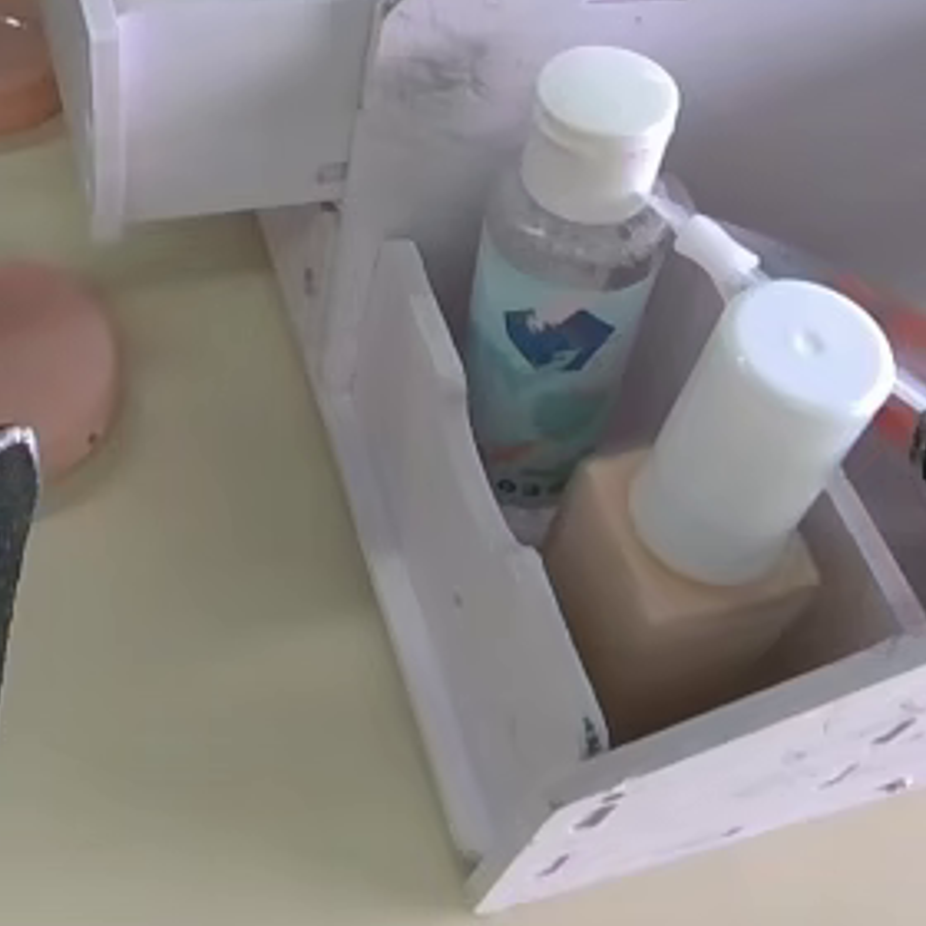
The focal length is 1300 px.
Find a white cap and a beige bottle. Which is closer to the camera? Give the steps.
White cap: pixel (795, 372), depth ≈ 17.2 cm
Beige bottle: pixel (682, 573), depth ≈ 19.9 cm
Comparison: 17.2 < 19.9
Closer to the camera: white cap
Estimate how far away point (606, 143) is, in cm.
19.9
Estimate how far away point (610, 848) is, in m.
0.22
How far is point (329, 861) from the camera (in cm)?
23.9
